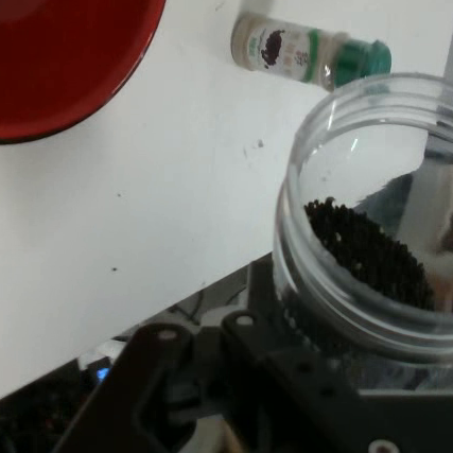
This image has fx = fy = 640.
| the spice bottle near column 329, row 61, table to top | 4.1 in |
